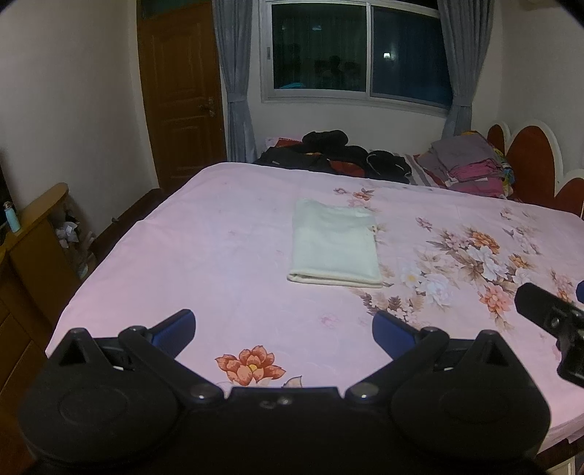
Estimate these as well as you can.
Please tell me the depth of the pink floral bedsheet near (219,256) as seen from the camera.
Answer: 0.58 meters
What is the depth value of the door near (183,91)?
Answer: 2.08 meters
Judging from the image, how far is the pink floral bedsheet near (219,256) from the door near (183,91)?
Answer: 2.24 meters
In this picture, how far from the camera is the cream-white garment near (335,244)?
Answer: 0.62 meters
